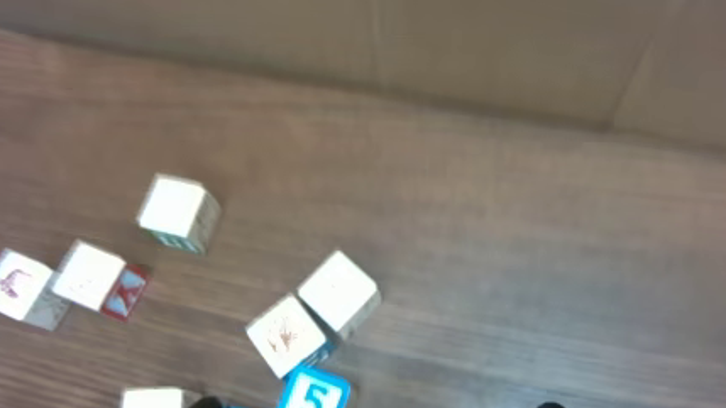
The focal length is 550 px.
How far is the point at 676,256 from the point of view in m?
0.298

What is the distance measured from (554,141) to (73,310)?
1.007ft

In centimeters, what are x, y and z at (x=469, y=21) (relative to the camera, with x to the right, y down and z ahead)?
(5.7, -9.8, 29.5)

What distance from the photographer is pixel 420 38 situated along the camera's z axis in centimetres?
31.9

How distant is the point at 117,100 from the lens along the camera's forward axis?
1.287 feet

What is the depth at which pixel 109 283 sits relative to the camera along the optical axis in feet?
0.982

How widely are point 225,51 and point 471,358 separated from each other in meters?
0.265

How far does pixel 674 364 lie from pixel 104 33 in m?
0.437

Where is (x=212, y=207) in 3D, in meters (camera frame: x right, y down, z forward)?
(-0.089, 0.002, 0.331)

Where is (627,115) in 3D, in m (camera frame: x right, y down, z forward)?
(0.158, -0.053, 0.323)

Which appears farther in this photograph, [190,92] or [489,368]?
[190,92]

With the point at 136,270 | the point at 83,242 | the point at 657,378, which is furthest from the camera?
the point at 83,242

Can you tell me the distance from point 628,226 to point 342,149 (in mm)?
179

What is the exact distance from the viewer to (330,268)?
0.288m

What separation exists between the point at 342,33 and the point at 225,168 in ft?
0.368

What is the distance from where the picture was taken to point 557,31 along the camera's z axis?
11.13 inches

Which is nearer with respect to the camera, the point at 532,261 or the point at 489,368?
the point at 489,368

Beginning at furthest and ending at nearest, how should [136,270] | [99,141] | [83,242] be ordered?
1. [99,141]
2. [83,242]
3. [136,270]

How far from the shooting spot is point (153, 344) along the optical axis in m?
0.313

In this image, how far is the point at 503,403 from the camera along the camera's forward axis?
0.907 ft

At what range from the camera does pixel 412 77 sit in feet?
1.160

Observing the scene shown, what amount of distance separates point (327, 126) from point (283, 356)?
15.6cm

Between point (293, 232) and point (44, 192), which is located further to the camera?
point (44, 192)
